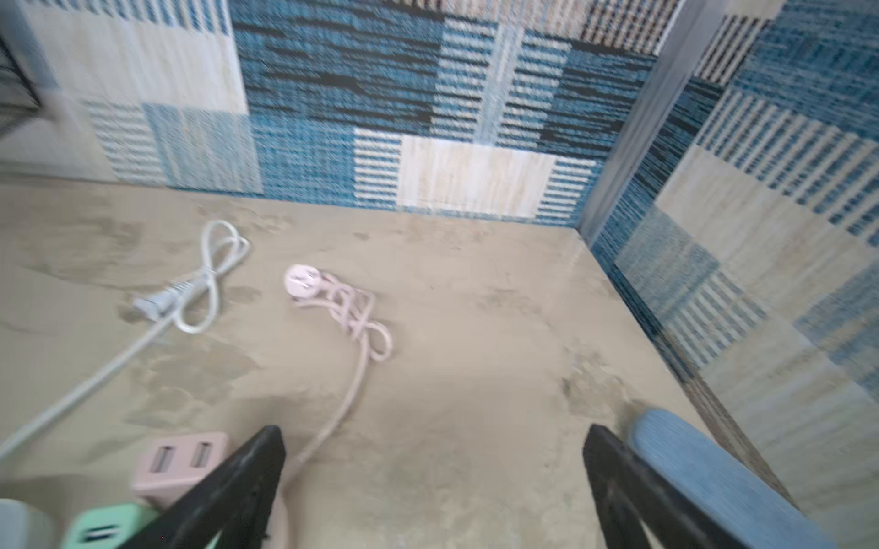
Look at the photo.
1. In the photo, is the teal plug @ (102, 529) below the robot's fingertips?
Yes.
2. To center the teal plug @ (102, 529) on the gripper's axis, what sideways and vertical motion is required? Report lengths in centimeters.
15.2 centimeters to the left and 7.7 centimeters down.
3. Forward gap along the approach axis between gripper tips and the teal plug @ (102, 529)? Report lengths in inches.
Roughly 0.7 inches.
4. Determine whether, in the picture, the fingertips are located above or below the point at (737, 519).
Above.
